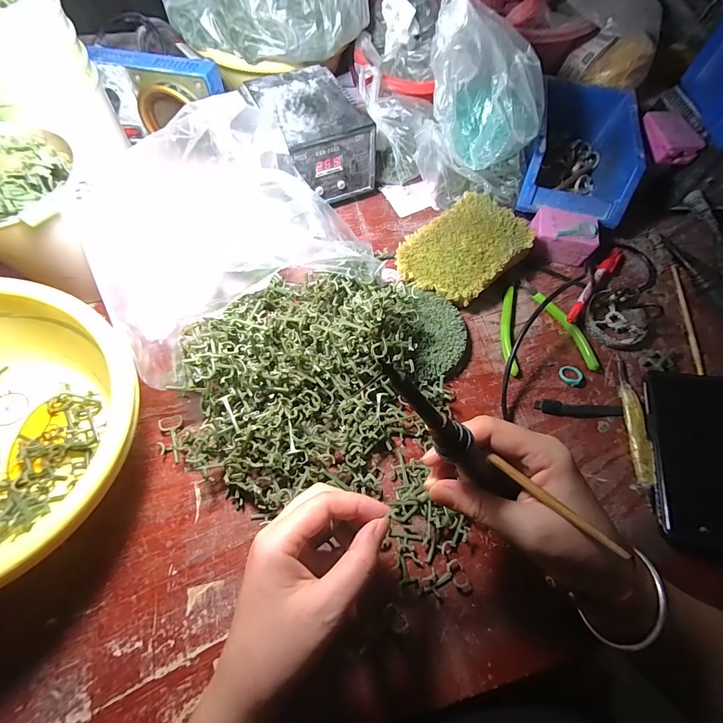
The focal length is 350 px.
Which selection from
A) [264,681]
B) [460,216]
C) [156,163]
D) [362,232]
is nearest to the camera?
[264,681]

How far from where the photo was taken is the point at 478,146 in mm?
379

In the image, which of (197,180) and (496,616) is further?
(197,180)

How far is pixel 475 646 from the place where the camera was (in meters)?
0.278

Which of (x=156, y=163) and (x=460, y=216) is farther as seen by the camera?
(x=460, y=216)

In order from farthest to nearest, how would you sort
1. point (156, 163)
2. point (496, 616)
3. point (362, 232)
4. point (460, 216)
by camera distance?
point (362, 232), point (460, 216), point (156, 163), point (496, 616)

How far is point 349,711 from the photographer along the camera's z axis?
254 mm

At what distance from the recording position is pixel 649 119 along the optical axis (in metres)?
0.425

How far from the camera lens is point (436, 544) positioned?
0.990 ft

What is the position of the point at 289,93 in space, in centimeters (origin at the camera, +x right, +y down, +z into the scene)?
(-8.0, -30.1, 39.5)

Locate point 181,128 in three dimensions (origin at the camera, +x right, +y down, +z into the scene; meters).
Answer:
(-0.157, -0.203, 0.307)

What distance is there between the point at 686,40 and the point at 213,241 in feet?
2.169

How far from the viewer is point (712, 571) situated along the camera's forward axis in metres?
0.294

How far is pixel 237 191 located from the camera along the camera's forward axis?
36.3 centimetres

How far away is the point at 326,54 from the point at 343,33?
0.092 feet

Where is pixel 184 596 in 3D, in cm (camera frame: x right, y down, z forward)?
(-14.1, 18.7, 28.0)

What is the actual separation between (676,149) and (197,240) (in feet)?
1.794

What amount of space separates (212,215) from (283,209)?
2.85 inches

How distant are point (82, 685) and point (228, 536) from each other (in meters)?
0.131

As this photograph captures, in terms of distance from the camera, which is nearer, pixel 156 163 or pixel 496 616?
pixel 496 616

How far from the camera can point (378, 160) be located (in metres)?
0.436

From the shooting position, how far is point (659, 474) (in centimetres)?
32.3

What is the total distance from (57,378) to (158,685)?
26.6cm
